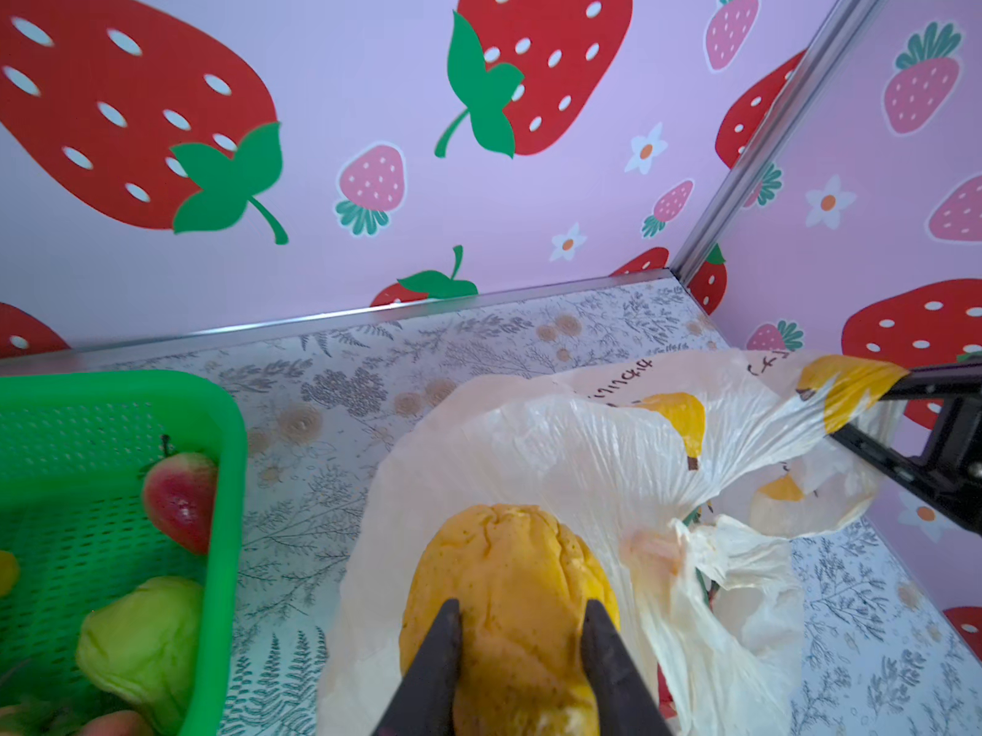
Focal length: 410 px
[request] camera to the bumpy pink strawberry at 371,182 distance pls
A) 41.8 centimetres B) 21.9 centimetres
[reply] A
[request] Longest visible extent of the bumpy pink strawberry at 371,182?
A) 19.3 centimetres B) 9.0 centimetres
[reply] B
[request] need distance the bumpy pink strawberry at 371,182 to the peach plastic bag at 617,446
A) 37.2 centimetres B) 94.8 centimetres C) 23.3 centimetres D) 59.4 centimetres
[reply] A
